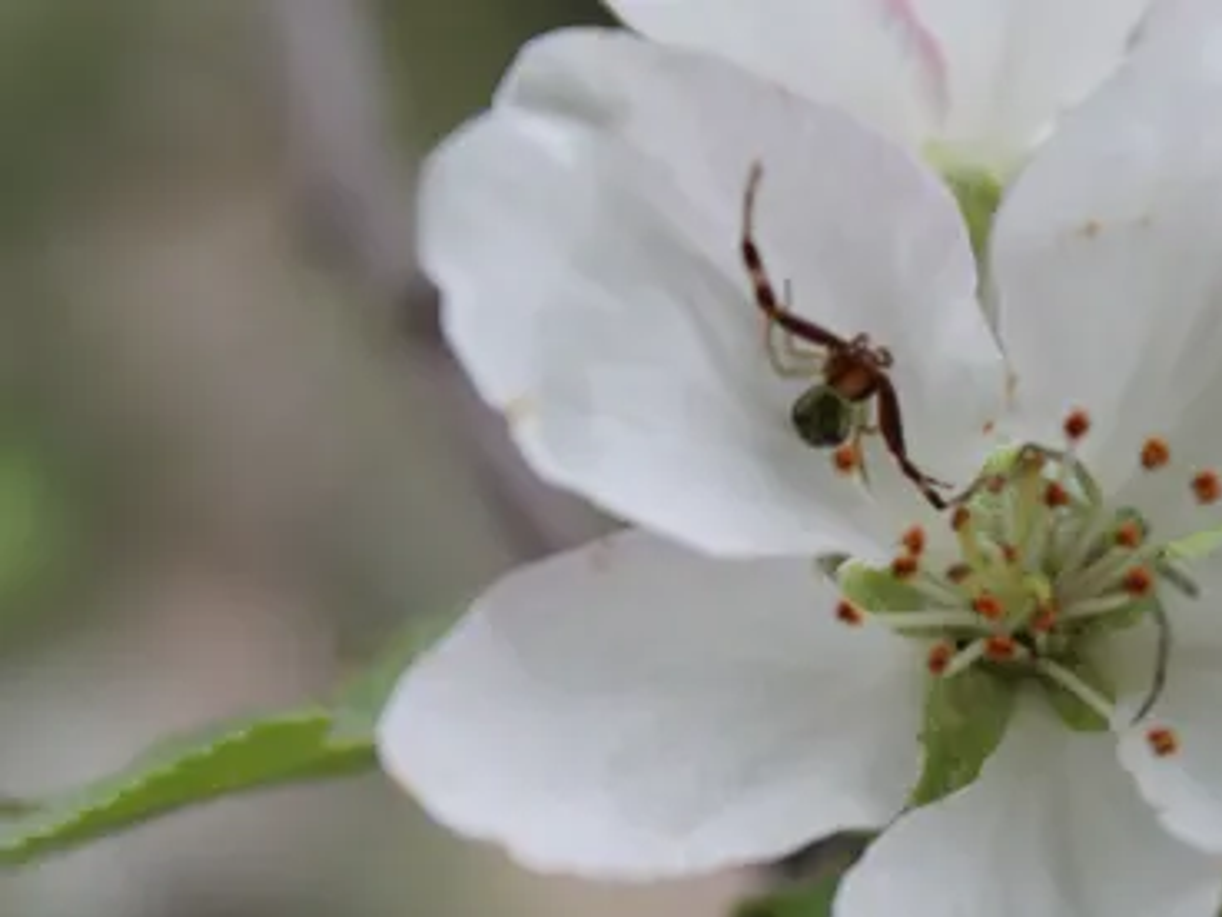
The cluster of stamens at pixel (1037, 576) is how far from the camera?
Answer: 13.6 centimetres
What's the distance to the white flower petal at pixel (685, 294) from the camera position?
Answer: 12.4 centimetres
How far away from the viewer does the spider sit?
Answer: 12.7 centimetres
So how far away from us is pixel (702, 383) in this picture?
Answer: 12.6 centimetres
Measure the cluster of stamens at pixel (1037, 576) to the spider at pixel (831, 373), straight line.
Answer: 1.3 centimetres
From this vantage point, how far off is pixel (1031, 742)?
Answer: 13.4 centimetres
